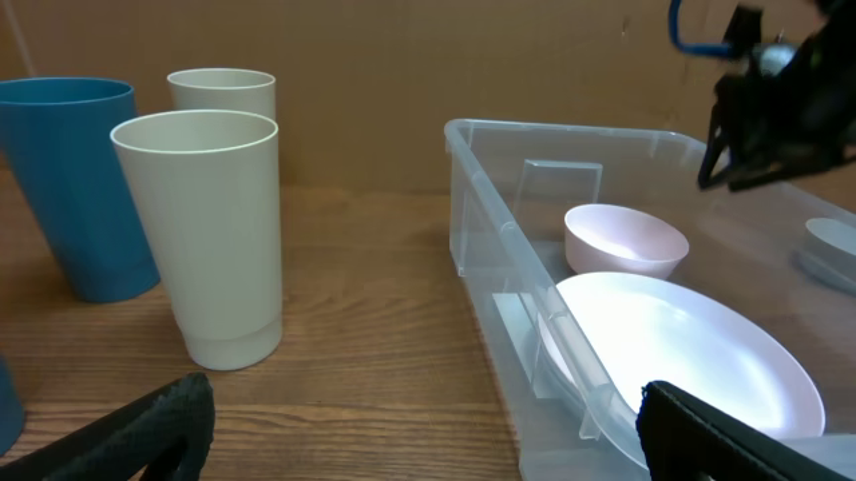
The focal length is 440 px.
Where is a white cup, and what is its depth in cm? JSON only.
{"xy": [197, 154], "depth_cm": 22.2}
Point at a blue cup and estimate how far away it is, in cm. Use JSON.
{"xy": [60, 112], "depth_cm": 27.8}
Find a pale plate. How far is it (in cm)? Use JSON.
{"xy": [666, 336], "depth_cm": 34.9}
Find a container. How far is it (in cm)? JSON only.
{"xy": [532, 169], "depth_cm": 46.9}
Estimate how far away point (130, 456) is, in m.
0.069
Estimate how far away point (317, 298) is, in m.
0.391
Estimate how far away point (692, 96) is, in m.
0.575
